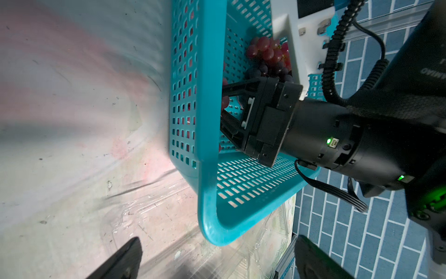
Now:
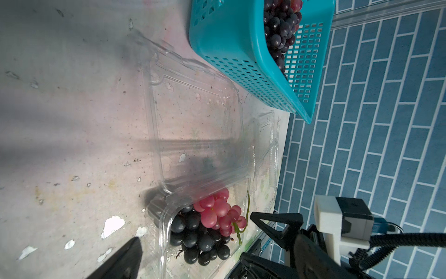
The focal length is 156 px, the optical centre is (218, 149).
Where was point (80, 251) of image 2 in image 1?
out of view
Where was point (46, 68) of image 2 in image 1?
[39, 268]
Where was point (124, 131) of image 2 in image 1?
hidden
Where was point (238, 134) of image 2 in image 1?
hidden
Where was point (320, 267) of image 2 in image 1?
on the gripper
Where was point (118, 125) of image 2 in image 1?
hidden
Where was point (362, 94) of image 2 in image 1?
hidden
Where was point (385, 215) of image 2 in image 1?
[423, 252]
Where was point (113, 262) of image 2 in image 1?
on the gripper
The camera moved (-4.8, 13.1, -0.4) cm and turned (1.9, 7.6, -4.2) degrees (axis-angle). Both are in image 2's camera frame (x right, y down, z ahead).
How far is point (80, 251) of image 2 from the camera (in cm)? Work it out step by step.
Same point in image 1: out of view, so can't triangulate
Estimated depth ~ 13.6 cm
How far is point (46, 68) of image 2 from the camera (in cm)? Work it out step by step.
Same point in image 1: (39, 268)
Lens distortion: small, but non-square pixels can throw off triangulation
Estimated depth ~ 10.4 cm
